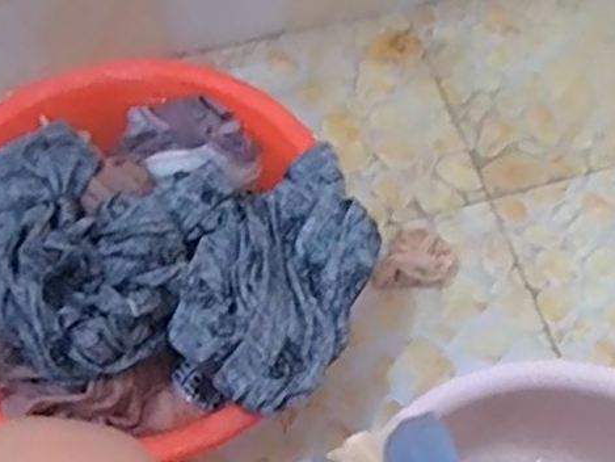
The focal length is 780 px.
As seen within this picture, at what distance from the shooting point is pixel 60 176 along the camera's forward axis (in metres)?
0.708

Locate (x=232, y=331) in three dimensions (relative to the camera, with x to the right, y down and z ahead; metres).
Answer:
(-0.058, 0.078, 0.614)

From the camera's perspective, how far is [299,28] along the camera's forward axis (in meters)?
0.965

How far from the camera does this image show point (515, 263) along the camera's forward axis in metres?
0.850

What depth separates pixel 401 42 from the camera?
0.976 m

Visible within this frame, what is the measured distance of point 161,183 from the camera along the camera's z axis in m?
0.727

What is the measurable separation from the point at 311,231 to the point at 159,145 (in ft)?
0.642

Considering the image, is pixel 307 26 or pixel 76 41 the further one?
pixel 307 26

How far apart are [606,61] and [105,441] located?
822 millimetres

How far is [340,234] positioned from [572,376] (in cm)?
22.4

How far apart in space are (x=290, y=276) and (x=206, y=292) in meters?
0.082

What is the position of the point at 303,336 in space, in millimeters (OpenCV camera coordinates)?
(-3, 86, 640)

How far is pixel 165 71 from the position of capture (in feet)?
2.590

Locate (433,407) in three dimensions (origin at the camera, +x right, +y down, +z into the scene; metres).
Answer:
(0.102, 0.143, 0.636)

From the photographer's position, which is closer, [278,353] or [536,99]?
[278,353]

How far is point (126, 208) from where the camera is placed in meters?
0.661

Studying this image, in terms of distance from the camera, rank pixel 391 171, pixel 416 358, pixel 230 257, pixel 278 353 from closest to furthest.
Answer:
pixel 278 353 < pixel 230 257 < pixel 416 358 < pixel 391 171

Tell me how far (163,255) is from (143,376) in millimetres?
103

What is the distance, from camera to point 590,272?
843 mm

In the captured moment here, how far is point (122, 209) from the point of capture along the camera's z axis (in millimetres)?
660

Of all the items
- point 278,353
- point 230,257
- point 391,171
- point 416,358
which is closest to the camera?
point 278,353

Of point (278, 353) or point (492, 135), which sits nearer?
point (278, 353)

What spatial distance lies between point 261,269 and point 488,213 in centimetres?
33.2
